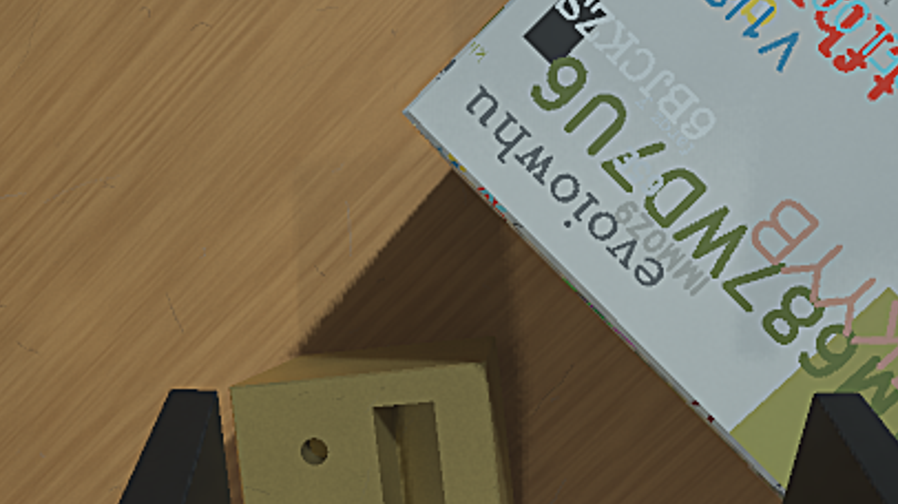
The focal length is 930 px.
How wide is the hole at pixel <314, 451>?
0.5 cm.

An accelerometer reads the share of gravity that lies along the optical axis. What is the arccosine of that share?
5 deg.

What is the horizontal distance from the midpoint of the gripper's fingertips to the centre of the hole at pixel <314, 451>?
4.0 cm.

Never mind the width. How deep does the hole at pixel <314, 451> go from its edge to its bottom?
0.7 cm.

